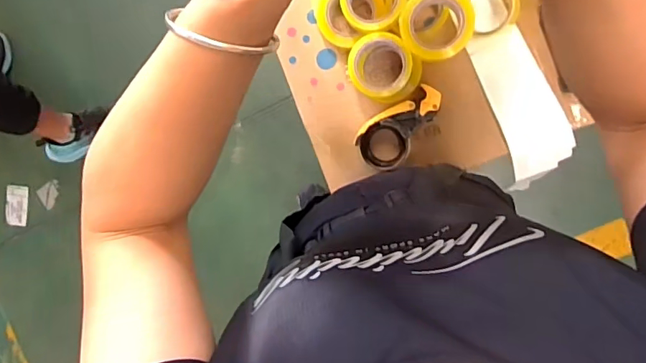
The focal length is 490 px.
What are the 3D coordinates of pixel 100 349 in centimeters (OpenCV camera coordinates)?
(-13.5, 10.2, 29.5)

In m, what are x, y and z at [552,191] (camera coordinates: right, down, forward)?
(0.468, 0.019, 1.013)

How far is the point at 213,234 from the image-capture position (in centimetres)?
150.5

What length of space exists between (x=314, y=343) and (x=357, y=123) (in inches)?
26.56

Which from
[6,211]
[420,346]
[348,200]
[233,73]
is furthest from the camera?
[6,211]

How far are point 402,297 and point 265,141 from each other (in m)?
1.249

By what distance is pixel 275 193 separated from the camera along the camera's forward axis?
5.013 feet

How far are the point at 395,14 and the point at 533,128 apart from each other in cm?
33.2

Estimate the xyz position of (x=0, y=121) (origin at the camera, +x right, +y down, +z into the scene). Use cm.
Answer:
(-77.8, -14.4, 115.1)

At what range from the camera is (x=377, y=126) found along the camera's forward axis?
845 mm

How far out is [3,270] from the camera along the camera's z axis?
5.357ft

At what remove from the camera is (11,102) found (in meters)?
1.161

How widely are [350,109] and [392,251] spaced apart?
23.89 inches

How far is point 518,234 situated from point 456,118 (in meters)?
0.616

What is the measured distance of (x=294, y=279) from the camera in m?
0.310

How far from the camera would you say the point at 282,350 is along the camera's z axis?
0.863 feet

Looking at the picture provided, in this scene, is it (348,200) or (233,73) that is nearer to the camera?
(233,73)

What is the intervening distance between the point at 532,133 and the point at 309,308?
73.7 cm

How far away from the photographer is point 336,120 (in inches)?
35.76

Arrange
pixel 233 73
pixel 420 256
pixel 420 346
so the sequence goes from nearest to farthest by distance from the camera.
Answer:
pixel 420 346, pixel 233 73, pixel 420 256

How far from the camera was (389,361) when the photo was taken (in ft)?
0.749

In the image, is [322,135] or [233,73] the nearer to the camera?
[233,73]
